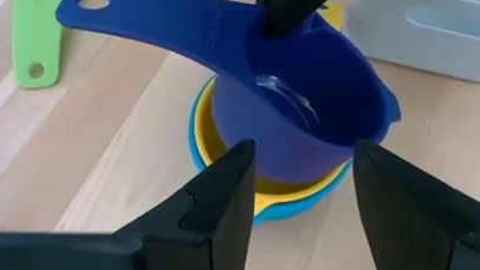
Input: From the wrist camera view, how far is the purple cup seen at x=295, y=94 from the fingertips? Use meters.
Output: 0.092
